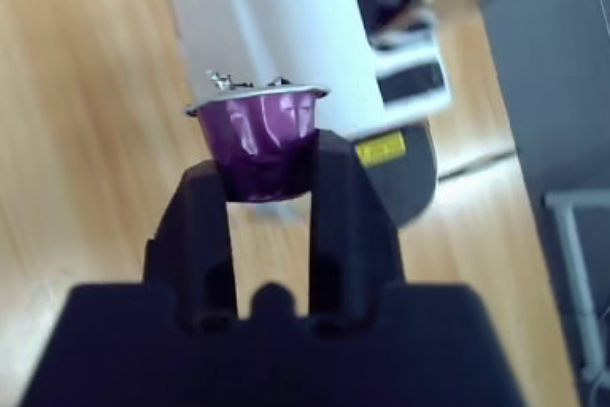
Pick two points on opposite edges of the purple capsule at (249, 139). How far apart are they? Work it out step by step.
True size ≈ 2.7 cm
Opposite edges: (240, 201), (258, 89)
Apparent size = √((258 - 240)² + (201 - 89)²) = 113 px
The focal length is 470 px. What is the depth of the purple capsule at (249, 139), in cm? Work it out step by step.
Depth = focal length × true size / apparent size = 470 × 2.7 / 113 = 11.2 cm
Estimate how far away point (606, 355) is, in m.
1.895
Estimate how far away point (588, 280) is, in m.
1.872
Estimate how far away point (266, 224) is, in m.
0.469
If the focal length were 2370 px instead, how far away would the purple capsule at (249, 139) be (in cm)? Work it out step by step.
Depth = focal length × true size / apparent size = 2370 × 2.7 / 113 = 56.6 cm
